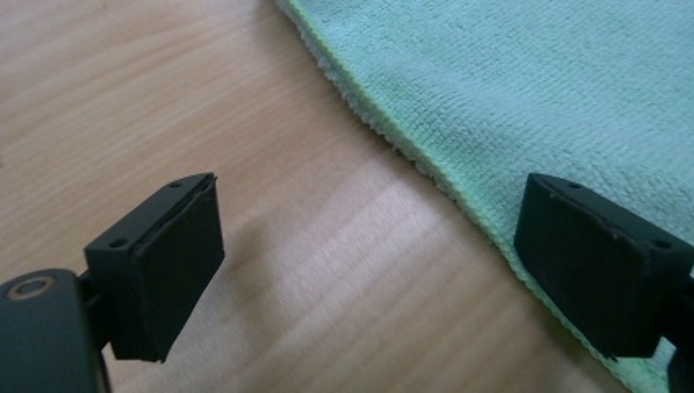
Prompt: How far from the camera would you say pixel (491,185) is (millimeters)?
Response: About 98 millimeters.

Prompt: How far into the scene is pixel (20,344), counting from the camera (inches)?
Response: About 2.0 inches.

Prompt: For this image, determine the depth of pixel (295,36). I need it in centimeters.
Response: About 14.0 centimeters.

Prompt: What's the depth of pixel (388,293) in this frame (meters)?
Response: About 0.099 meters.

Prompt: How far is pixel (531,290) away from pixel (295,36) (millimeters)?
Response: About 122 millimeters.

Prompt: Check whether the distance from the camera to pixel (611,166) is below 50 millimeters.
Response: No.

